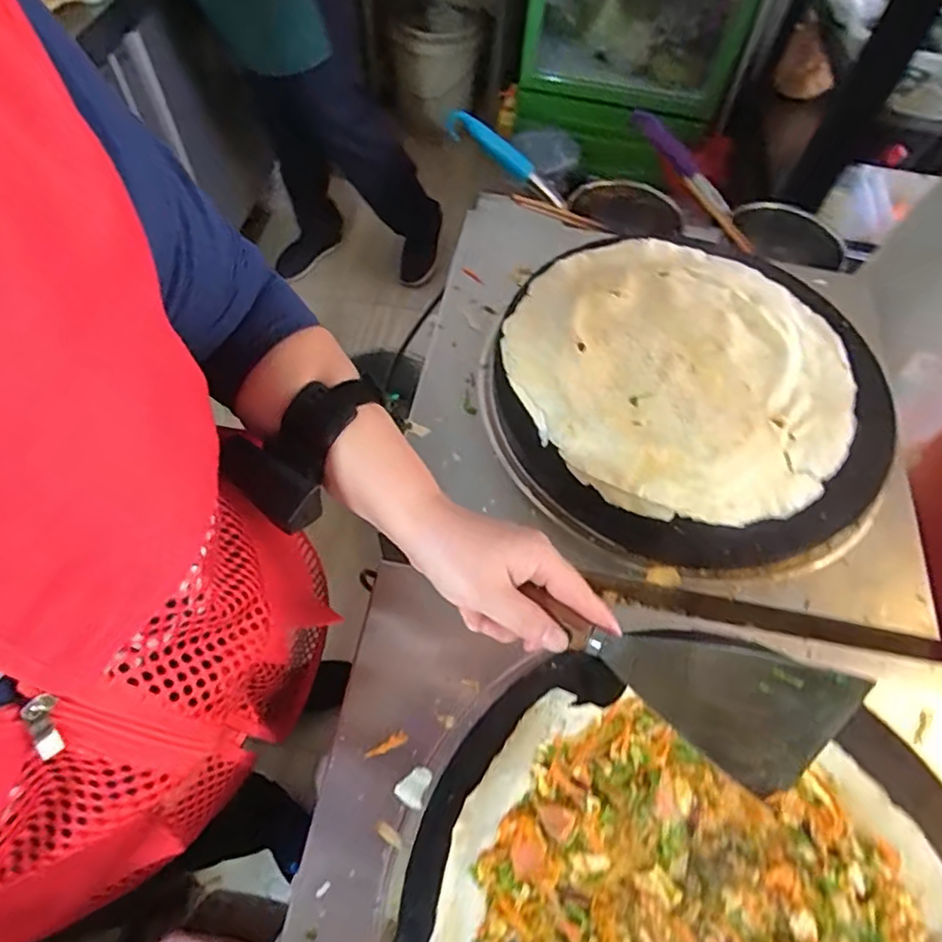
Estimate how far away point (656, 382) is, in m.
0.58
